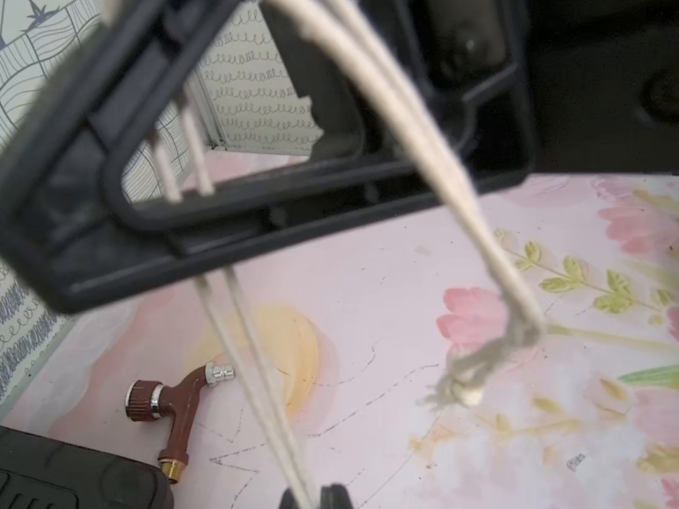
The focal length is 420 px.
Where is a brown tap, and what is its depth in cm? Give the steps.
Pixel: (155, 401)
Edges: (131, 387), (193, 420)
Size in the image = √((193 − 131)² + (420 − 387)²) = 70 px
Real size ≈ 7.1 cm
Distance from the camera = focal length × real size ÷ size in the image = 420 × 7.1 ÷ 70 = 42.6 cm
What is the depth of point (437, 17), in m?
0.066
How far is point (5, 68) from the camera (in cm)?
47.1
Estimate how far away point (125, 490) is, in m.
0.322
